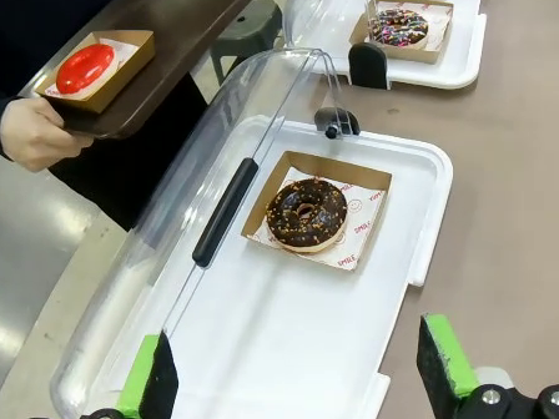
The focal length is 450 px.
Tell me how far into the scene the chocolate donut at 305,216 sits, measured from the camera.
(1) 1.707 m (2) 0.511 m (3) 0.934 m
2
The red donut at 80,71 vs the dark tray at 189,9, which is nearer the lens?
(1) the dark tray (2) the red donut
2
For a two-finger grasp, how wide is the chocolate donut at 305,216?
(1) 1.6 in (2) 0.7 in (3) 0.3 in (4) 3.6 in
4
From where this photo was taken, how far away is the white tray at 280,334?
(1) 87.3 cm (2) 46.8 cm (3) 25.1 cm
2
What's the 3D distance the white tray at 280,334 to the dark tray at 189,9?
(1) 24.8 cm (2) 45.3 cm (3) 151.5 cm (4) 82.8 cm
2
